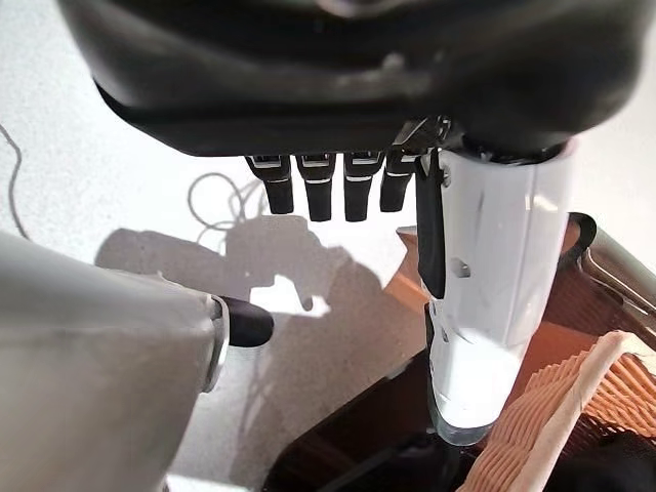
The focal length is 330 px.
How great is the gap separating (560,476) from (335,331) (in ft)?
1.214

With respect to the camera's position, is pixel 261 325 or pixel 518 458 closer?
pixel 518 458

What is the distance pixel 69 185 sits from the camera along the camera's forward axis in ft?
1.415

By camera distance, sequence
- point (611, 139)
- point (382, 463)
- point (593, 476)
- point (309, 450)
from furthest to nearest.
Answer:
point (611, 139) > point (309, 450) > point (382, 463) > point (593, 476)

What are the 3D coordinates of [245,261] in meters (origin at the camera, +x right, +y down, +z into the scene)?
(-0.135, 0.030, 0.494)

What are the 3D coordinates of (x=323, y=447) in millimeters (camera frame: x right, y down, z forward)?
(-16, 254, 410)

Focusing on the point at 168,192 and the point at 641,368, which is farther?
the point at 168,192

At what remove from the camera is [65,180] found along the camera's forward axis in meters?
0.431

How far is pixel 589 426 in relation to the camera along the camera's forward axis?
229mm

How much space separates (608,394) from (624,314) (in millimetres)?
67

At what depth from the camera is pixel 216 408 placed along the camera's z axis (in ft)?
1.503

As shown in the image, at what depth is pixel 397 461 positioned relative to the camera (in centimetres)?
27.5

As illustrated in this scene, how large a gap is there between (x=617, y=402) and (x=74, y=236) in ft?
1.877

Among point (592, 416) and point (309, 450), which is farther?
point (309, 450)

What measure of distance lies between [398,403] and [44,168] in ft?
1.701

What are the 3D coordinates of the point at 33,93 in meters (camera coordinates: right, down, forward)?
(-0.401, -0.196, 0.436)

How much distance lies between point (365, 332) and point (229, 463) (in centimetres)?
26.3

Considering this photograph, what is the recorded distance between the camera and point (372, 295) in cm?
55.8

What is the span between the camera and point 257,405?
47.5 cm

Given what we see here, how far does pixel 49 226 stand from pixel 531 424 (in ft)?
1.774

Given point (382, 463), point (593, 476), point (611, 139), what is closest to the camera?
point (593, 476)

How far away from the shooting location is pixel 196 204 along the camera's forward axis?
1.570 ft

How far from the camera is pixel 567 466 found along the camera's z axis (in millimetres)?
187
